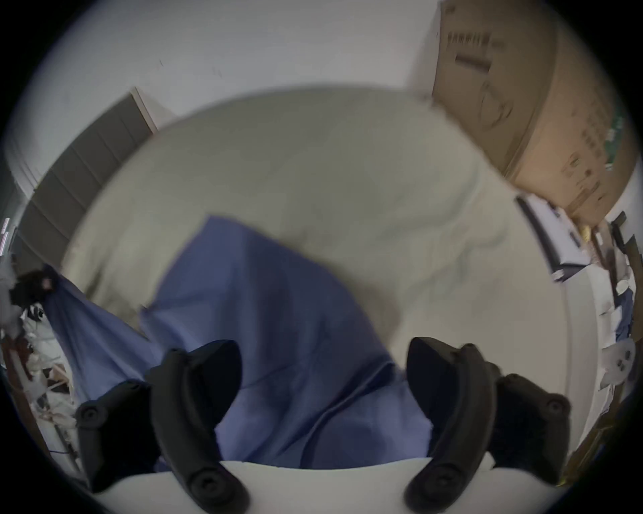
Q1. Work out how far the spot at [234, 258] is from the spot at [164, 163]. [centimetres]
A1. About 39 centimetres.

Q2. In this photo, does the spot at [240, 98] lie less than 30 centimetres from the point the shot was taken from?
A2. No.

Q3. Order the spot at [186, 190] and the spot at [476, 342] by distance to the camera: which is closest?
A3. The spot at [476, 342].

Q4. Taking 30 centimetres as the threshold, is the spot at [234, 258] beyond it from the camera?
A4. No.

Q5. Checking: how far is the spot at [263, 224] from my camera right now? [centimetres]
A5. About 19 centimetres.

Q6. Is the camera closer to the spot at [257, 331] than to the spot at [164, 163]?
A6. Yes.

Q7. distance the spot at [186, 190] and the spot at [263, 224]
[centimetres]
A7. About 17 centimetres.

